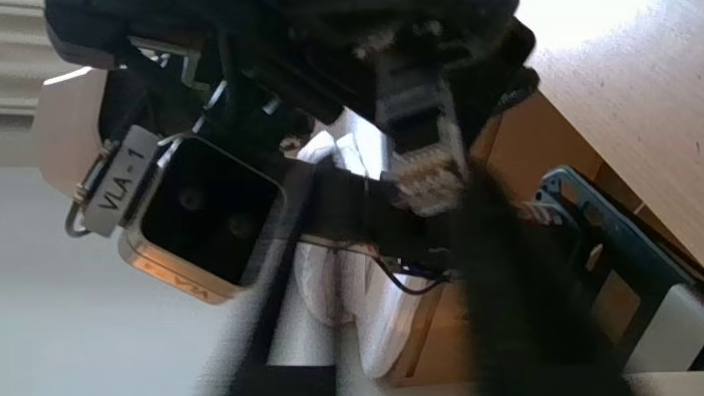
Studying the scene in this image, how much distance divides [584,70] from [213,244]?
1.529ft

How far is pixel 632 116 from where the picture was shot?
1.706ft

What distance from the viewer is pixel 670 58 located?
0.477 metres

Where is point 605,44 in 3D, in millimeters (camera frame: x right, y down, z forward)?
(217, -132, 550)

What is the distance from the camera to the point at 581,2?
58.5 centimetres

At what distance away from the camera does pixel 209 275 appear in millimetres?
210

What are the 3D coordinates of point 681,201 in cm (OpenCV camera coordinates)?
(23.9, 0.3, 46.7)

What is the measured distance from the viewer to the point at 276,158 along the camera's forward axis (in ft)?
0.749

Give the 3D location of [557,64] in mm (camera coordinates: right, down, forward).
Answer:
(199, -130, 622)

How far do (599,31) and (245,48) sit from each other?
1.493ft

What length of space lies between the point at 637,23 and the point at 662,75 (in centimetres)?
5.4

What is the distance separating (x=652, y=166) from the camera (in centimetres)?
49.6

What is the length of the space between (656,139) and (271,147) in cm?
37.2

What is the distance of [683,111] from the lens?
46.4cm

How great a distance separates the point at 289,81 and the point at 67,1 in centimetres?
10.9

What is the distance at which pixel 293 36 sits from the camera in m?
0.186

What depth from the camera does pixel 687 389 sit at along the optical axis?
1.331 feet
